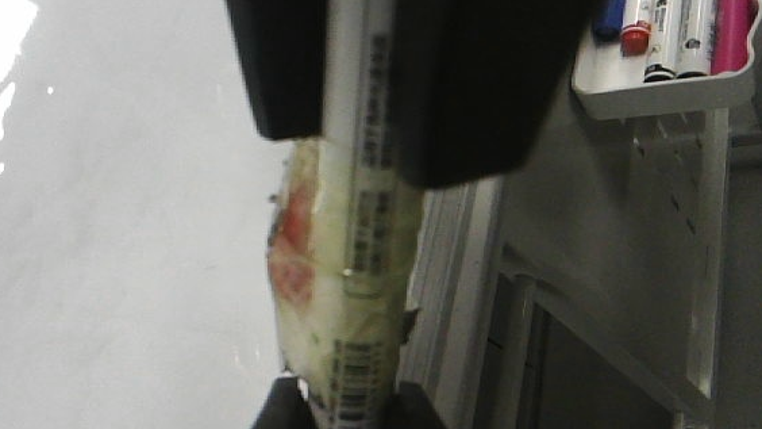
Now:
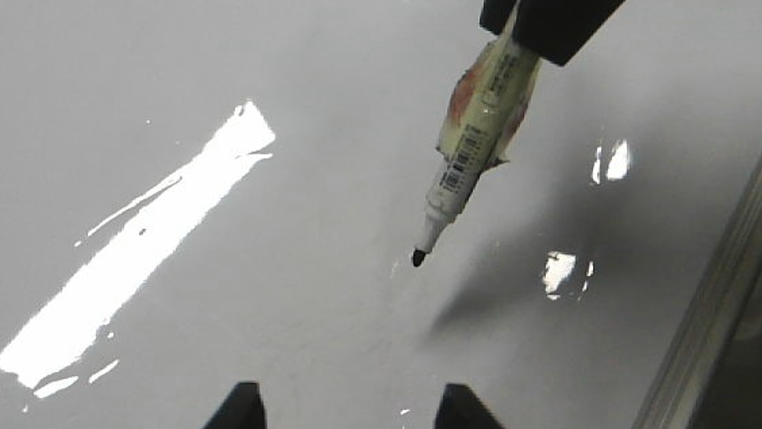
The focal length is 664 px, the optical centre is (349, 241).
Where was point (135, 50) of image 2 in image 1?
out of view
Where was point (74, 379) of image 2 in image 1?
out of view
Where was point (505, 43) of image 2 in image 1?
moved
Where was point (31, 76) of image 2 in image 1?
out of view
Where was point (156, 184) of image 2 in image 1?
out of view
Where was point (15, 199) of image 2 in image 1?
out of view
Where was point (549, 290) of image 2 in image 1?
hidden
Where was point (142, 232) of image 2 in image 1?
out of view
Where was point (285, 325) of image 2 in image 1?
out of view
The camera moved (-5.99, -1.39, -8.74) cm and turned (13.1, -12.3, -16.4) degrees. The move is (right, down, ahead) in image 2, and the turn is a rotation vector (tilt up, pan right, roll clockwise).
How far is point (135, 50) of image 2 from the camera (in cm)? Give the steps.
Same point in image 1: out of view, so can't triangulate
Depth by eye ≈ 32.5 cm
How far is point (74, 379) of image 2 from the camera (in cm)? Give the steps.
Same point in image 1: out of view, so can't triangulate
Depth by eye ≈ 25.4 cm
